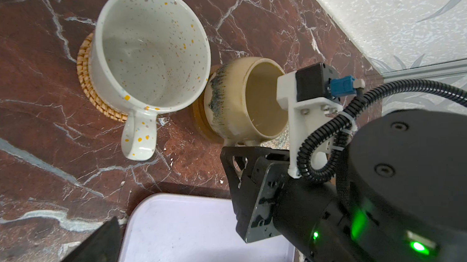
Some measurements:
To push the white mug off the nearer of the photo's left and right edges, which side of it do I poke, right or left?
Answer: Right
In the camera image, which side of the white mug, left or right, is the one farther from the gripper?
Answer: Left
